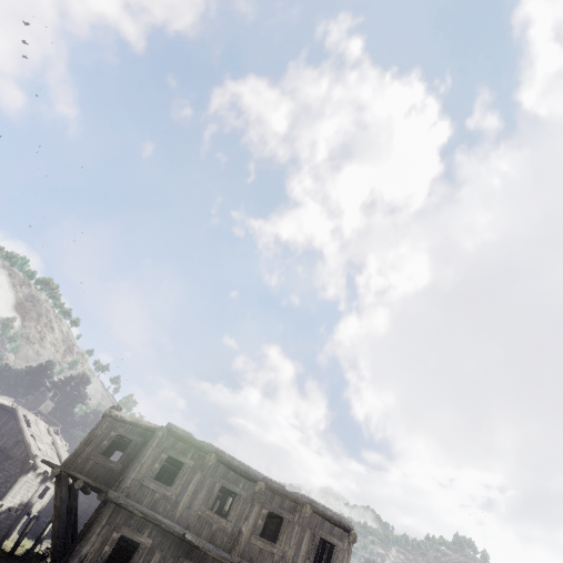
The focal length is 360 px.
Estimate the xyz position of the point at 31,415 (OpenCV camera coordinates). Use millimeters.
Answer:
(-22186, 12111, 30621)

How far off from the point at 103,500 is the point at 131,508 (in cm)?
222

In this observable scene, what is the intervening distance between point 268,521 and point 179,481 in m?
6.85

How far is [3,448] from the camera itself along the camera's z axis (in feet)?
86.7

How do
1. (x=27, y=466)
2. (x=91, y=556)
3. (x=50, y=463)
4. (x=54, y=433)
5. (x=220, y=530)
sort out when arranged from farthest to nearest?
1. (x=54, y=433)
2. (x=27, y=466)
3. (x=50, y=463)
4. (x=220, y=530)
5. (x=91, y=556)

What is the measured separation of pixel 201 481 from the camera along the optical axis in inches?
509

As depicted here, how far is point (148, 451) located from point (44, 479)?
2245 cm

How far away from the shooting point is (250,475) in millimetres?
13675

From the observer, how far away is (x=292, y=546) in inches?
505

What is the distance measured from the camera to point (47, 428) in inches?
1269

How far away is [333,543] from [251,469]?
4.31 m

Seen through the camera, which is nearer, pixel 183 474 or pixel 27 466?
pixel 183 474

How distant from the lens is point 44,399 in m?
71.6

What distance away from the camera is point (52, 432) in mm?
32242

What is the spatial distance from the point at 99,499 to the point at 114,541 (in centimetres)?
255

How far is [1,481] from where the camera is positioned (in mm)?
25061

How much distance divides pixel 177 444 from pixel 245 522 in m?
3.88

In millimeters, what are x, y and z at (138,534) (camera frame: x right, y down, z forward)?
(-4779, 8486, 11206)

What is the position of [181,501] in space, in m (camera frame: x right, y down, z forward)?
(-3.64, 8.05, 12.31)

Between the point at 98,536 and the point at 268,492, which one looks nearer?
the point at 98,536

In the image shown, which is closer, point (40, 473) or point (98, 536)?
point (98, 536)

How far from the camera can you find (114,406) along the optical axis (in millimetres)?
15335

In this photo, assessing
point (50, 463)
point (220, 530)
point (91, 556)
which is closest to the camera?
point (91, 556)
